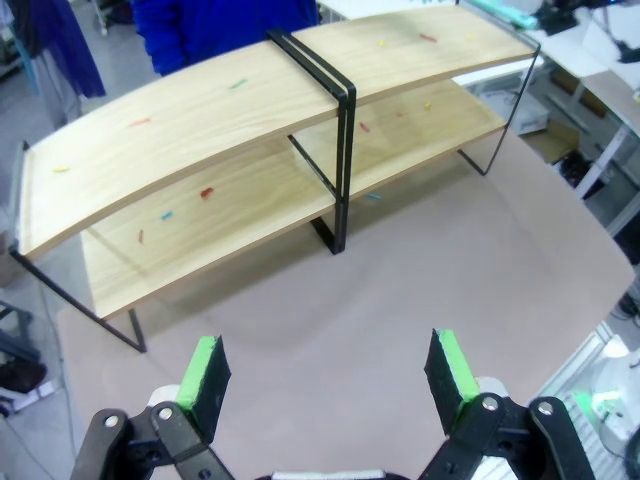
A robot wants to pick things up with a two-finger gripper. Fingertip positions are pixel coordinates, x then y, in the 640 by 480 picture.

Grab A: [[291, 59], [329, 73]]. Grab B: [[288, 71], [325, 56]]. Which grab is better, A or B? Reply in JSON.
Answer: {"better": "B", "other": "too_narrow"}

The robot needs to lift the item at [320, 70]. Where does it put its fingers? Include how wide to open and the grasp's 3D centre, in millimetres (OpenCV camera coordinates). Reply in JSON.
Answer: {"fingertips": [[288, 72], [330, 60]], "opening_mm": 59, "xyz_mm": [-13, -229, 426]}

